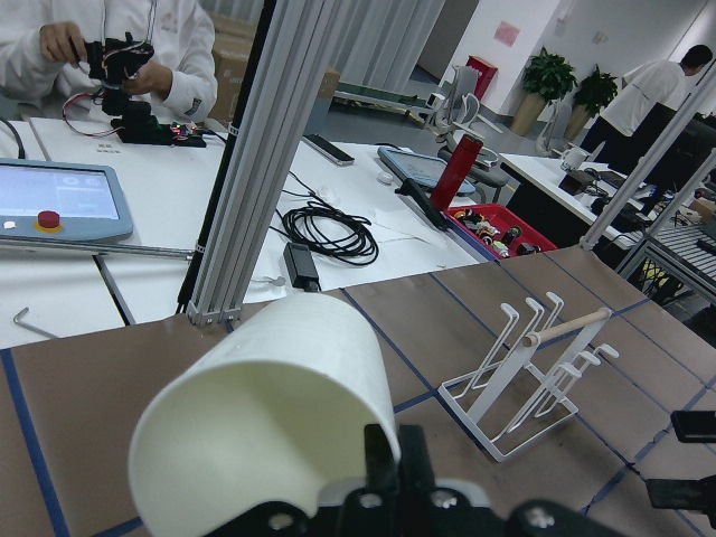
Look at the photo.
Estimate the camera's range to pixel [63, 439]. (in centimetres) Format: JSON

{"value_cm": 49.9}

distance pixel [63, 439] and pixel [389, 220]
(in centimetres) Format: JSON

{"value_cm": 96.3}

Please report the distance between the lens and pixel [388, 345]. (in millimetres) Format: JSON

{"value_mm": 813}

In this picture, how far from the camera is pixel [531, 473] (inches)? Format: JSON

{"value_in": 28.0}

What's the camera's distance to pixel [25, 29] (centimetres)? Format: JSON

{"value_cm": 123.0}

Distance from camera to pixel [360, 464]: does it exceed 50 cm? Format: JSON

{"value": false}

